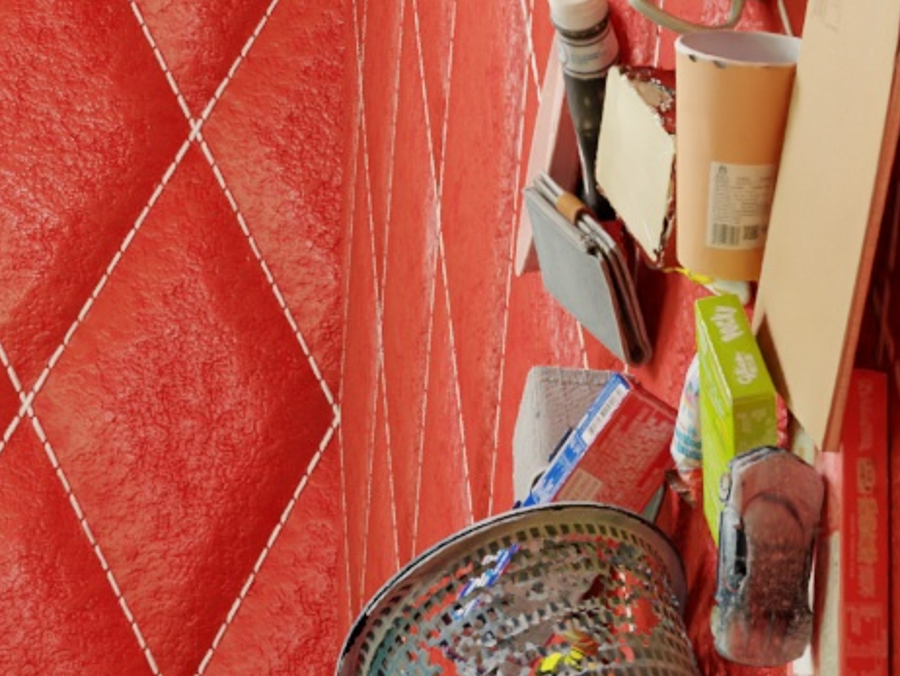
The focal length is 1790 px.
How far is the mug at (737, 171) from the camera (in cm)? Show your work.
Endpoints: (738, 30), (723, 280)
Real size: about 13.4 cm
Size in pixels = sqrt((738 - 723)^2 + (280 - 30)^2) = 250 px
Depth = focal length * real size / size in pixels = 1790 * 13.4 / 250 = 95.9 cm
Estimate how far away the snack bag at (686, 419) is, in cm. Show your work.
Endpoints: (695, 354), (695, 502)
Real size: about 8.9 cm
Size in pixels = 502 - 354 = 148 px
Depth = focal length * real size / size in pixels = 1790 * 8.9 / 148 = 107.6 cm
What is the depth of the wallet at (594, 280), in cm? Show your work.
Endpoints: (524, 206), (648, 340)
Real size: about 12.7 cm
Size in pixels = sqrt((648 - 524)^2 + (340 - 206)^2) = 183 px
Depth = focal length * real size / size in pixels = 1790 * 12.7 / 183 = 124.2 cm
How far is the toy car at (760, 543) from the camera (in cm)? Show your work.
Endpoints: (779, 448), (756, 667)
Real size: about 10.4 cm
Size in pixels = sqrt((779 - 756)^2 + (667 - 448)^2) = 220 px
Depth = focal length * real size / size in pixels = 1790 * 10.4 / 220 = 84.6 cm
